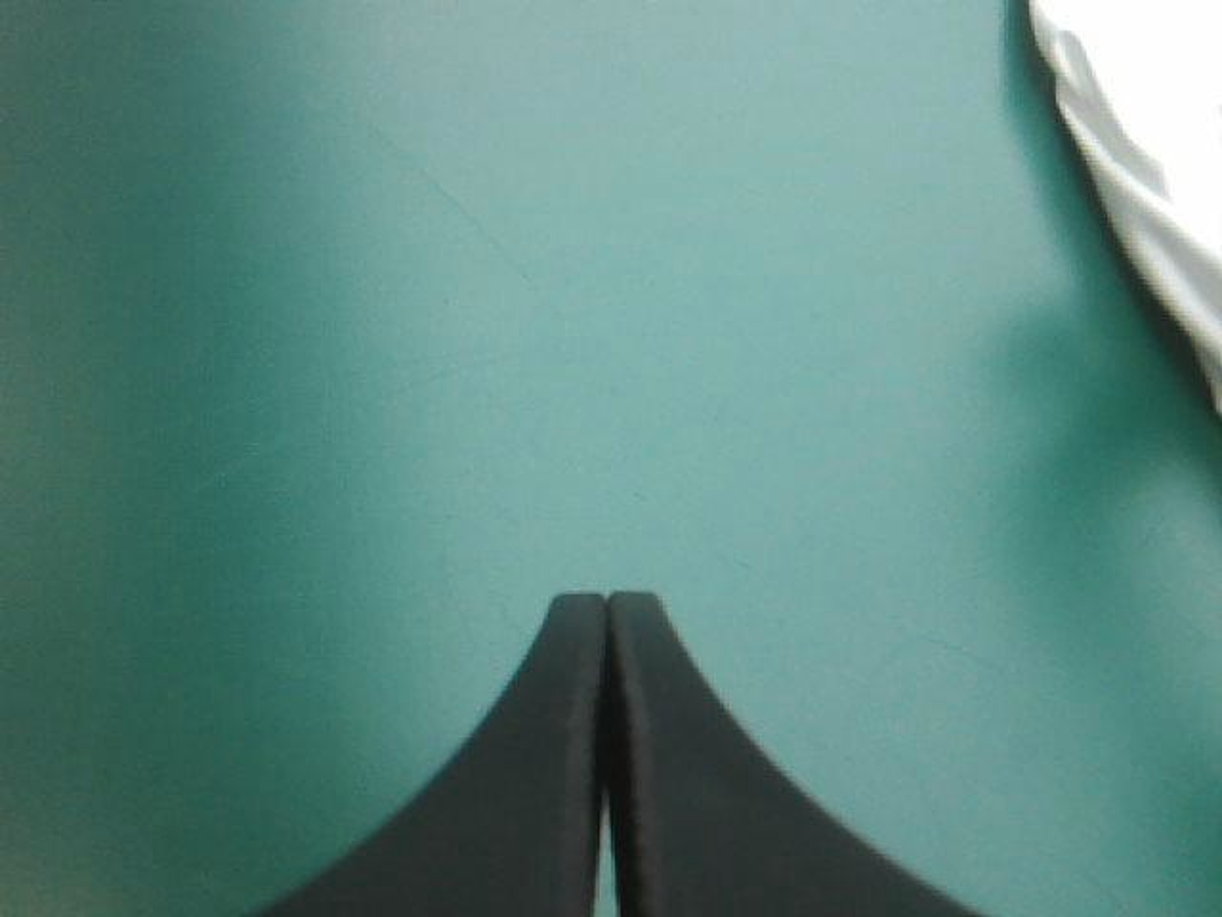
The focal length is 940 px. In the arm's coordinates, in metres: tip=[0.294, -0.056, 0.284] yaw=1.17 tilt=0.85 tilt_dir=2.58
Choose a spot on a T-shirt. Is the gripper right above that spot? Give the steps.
T-shirt: at (1156, 172)
Where the gripper would land: (503, 805)
Gap right in the picture ≈ 0.301 m
Gap up in the picture ≈ 0.272 m
Picture right, in the arm's axes = (cos(yaw), sin(yaw)) = (cos(1.17), sin(1.17)) = (0.390, 0.921)
Picture up, in the arm's axes = (-sin(yaw), cos(yaw)) = (-0.921, 0.390)
Move = gap right × picture right + gap up × picture up = 0.301 × (0.390, 0.921) + 0.272 × (-0.921, 0.390) = (-0.133, 0.383) m
New position = tip + move = (0.294, -0.056) + (-0.133, 0.383) = (0.161, 0.327) m
Length of the move = √((-0.133)² + 0.383²) = 0.405 m
Lined up (within 0.02 m)? 0.405 ≥ 0.02, so no
